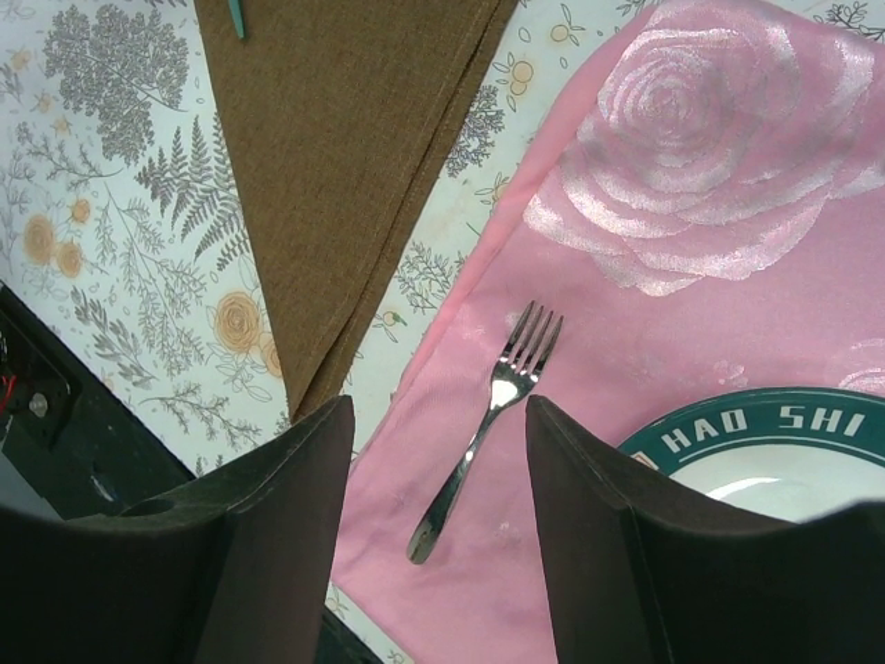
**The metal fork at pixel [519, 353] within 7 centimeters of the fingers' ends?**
No.

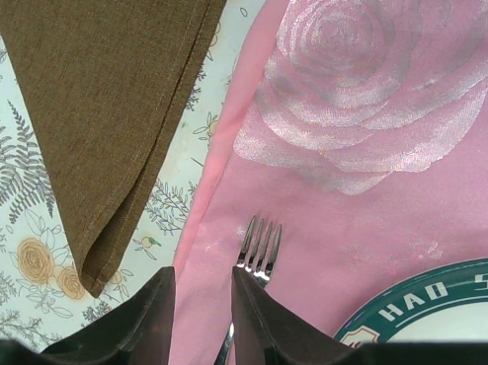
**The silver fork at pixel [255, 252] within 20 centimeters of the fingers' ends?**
Yes.

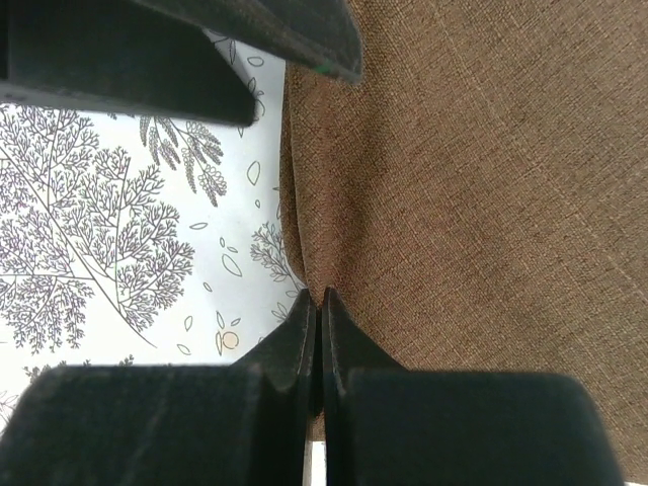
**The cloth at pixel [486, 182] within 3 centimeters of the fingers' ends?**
No.

